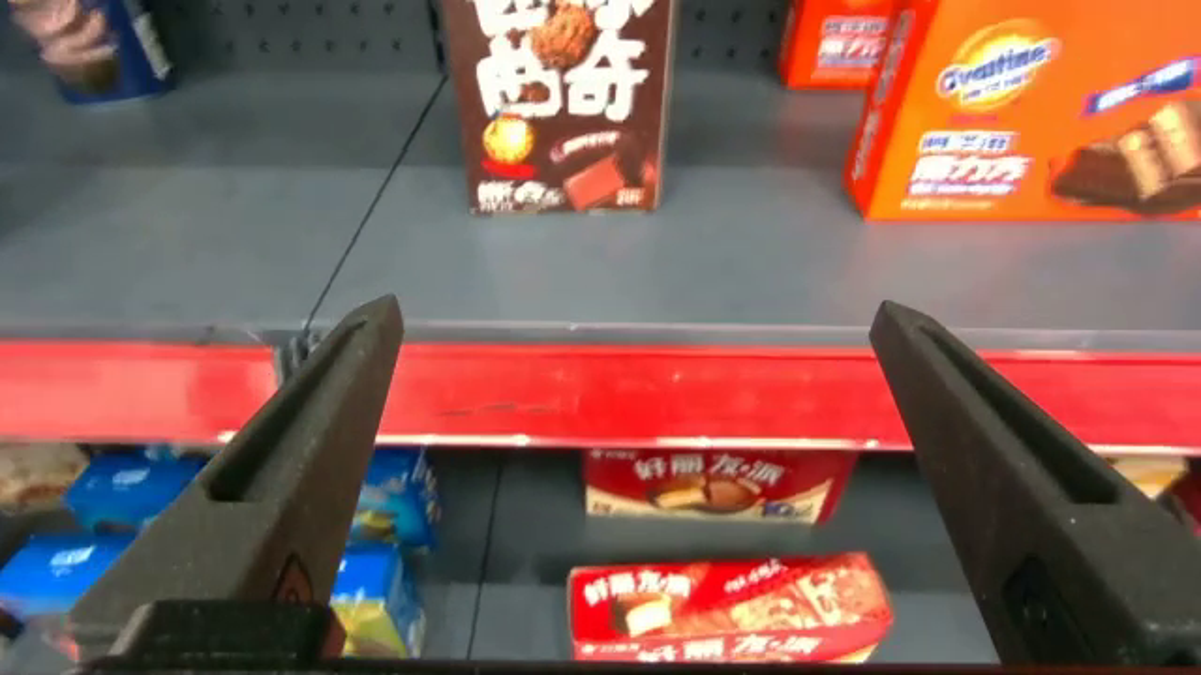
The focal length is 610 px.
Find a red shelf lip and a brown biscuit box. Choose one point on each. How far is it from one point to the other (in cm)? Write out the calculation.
Red shelf lip: pixel (85, 390), depth ~ 24.7 cm
Brown biscuit box: pixel (560, 62), depth ~ 26.0 cm
Gap across the image ~ 23.8 cm
Depth gap = 26.0 - 24.7 = 1.3 cm
Total distance = sqrt(gap across the image**2 + depth gap**2) = sqrt(23.8**2 + 1.3**2) = 23.8 cm
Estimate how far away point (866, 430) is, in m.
0.243
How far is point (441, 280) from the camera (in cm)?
26.5
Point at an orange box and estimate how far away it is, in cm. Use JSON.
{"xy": [1033, 120], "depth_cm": 26.9}
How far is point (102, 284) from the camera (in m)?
0.263
